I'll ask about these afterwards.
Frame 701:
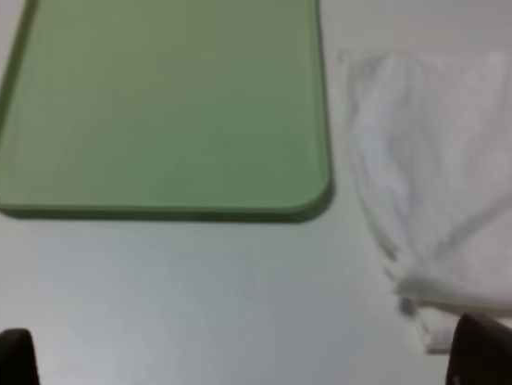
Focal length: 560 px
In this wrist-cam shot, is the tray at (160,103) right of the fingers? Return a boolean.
False
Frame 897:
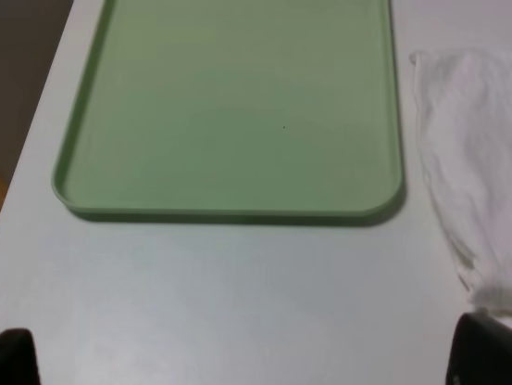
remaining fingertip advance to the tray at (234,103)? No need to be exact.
The tray at (234,103) lies ahead of the gripper tips, along the gripper axis, by 0.35 m.
